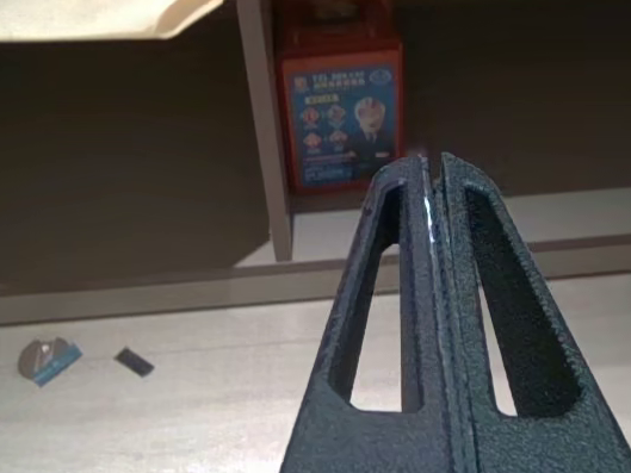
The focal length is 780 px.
What distance separates the point at (254,210) from the camera in centimeters? Return JSON. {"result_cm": 92.7}
I'd like the distance from the camera to the point at (205,4). Report lengths in centimeters. Return JSON. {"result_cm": 59.3}
I need the actual distance from the point at (205,4) to the point at (254,210), not the on-screen one. Report lengths in centimeters. Return JSON. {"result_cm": 36.5}
From this vantage point, how far off is the point at (98,118) in centimeters? Return JSON. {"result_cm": 104.5}
Not the pixel distance, the real one: how far is the point at (31,178) from the point at (239,251) in centimeters? Return JSON. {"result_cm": 29.7}
The point at (78,107) nearer to the lens than the point at (239,251)? Return JSON. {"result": false}
